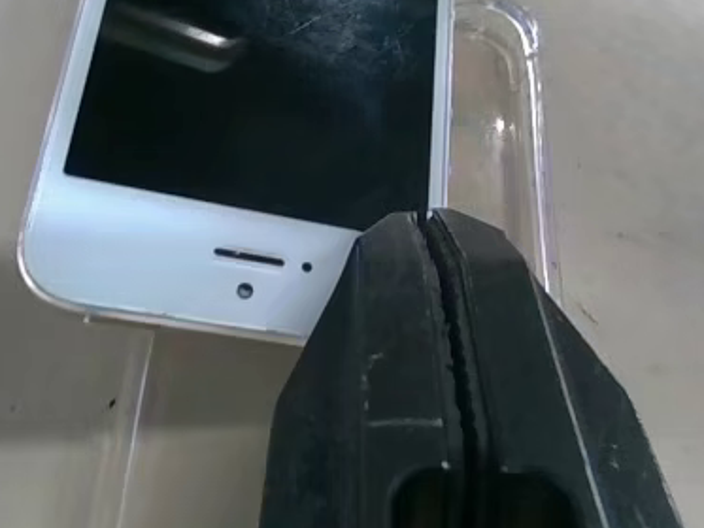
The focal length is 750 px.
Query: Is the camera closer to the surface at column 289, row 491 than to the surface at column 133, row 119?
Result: Yes.
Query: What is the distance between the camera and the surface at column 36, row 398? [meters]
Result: 0.097 m.
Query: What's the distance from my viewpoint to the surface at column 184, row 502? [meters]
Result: 0.096 m.
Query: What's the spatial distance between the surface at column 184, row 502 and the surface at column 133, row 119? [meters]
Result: 0.049 m.
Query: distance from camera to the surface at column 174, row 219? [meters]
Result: 0.095 m.
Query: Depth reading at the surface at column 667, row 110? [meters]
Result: 0.126 m.
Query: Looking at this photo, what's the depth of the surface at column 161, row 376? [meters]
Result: 0.102 m.
